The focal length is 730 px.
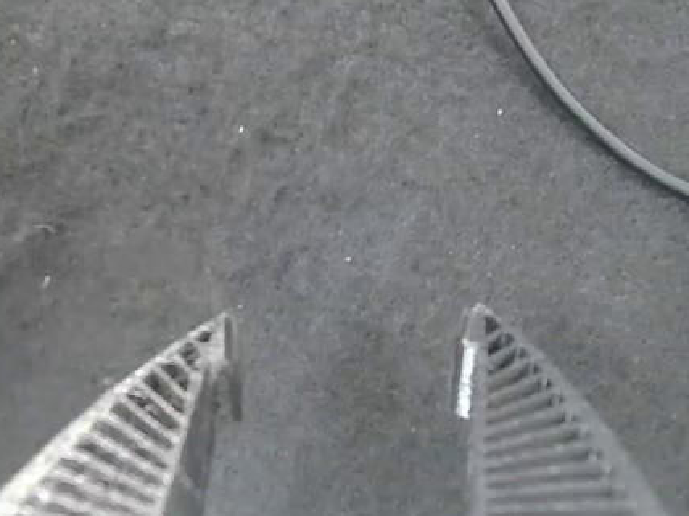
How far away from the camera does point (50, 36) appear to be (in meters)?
0.163

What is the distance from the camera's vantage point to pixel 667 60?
0.560 feet

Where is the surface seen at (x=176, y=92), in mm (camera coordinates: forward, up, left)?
(162, 37, 38)

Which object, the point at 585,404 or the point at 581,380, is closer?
the point at 585,404

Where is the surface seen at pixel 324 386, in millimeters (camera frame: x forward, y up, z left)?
(152, -27, 4)

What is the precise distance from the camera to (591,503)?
0.089 meters

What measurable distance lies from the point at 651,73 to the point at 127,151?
0.391 feet

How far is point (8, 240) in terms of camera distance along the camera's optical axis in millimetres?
154

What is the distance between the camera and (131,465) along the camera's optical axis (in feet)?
0.304

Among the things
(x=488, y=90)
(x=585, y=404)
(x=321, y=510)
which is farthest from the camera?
(x=488, y=90)

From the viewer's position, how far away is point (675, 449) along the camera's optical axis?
153mm

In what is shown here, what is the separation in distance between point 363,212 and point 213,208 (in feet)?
0.107

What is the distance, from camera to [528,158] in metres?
0.164

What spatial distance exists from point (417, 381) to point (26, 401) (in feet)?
0.264

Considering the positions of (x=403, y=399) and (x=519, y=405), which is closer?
(x=519, y=405)

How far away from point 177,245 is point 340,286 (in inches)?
1.42

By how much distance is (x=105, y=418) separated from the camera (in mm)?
98

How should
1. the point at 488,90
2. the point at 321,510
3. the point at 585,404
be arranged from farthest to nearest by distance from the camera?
the point at 488,90, the point at 321,510, the point at 585,404

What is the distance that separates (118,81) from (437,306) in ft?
0.285

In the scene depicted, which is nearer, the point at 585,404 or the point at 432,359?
the point at 585,404

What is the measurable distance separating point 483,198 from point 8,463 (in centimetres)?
11.3

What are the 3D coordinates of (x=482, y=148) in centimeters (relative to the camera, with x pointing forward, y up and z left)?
(16.4, 2.4, -3.1)

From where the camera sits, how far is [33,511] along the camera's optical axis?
85 mm
